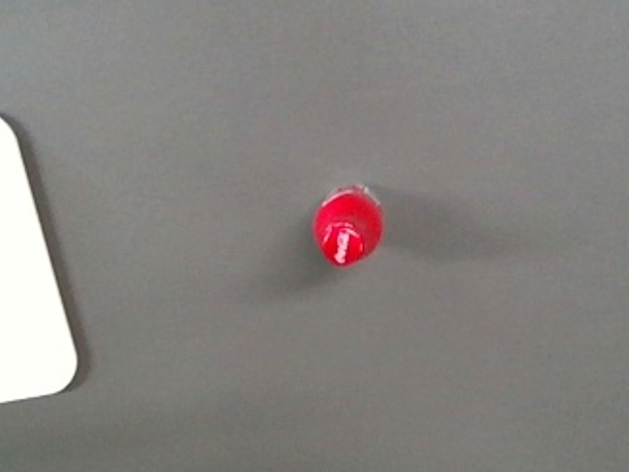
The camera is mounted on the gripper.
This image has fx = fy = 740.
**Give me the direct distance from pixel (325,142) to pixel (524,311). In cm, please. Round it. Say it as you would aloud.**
Twenty-four centimetres.

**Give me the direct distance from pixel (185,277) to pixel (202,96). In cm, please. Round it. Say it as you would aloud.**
Sixteen centimetres.

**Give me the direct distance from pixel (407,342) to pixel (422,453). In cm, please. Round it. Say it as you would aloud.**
Eleven centimetres.

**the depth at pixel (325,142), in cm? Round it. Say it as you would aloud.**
Sixty-five centimetres.

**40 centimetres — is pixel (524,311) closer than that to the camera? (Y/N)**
N.

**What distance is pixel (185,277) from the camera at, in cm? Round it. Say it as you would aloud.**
Sixty-eight centimetres.

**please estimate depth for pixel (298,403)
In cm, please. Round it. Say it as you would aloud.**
Sixty-nine centimetres.

